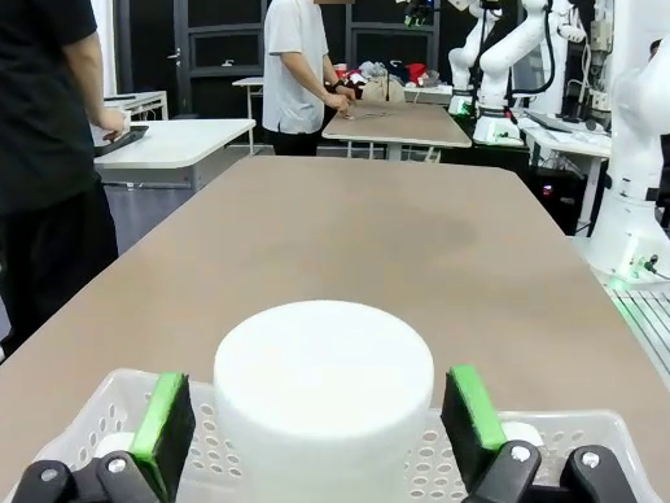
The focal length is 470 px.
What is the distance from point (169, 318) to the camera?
424mm

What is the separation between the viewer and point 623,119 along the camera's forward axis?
0.725 m

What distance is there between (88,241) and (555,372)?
872 mm

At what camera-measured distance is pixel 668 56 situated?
59.9 cm

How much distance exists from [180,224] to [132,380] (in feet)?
1.443

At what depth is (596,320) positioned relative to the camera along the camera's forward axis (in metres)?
0.433

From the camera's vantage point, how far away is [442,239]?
0.613 meters

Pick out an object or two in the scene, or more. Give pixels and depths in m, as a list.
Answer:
- solid white cap (324, 379): 0.102 m

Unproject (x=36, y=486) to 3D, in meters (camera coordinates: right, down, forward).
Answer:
(-0.066, 0.052, 0.080)

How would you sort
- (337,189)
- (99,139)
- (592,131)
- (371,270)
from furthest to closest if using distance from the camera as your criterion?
(592,131) > (99,139) > (337,189) > (371,270)

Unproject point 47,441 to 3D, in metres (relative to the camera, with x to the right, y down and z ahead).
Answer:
(-0.201, 0.134, 0.268)

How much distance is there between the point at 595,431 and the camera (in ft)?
0.693

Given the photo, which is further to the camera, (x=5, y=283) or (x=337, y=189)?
(x=5, y=283)

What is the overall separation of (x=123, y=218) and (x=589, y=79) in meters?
4.375

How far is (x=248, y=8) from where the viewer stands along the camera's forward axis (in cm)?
434.9

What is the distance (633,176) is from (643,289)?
0.206 meters

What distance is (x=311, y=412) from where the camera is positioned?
92 millimetres

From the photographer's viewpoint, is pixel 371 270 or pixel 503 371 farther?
pixel 371 270
